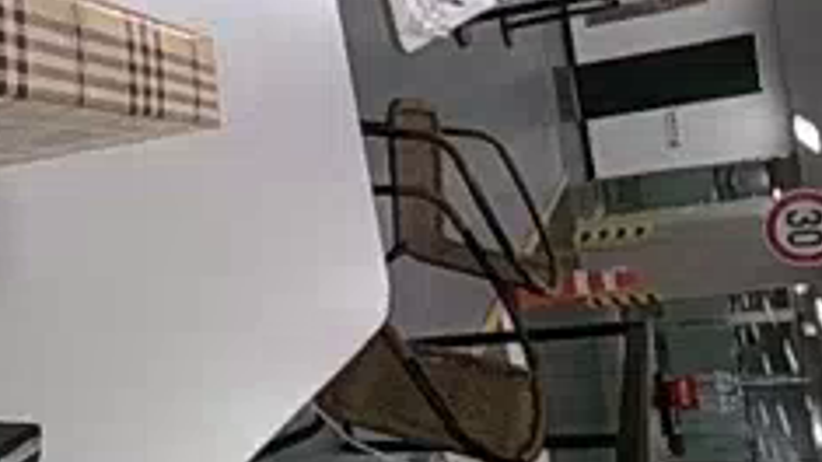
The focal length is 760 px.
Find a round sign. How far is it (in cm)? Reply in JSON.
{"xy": [806, 229], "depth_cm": 442.7}
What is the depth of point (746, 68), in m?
9.607
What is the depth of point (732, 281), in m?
7.618
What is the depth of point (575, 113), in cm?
1047.0
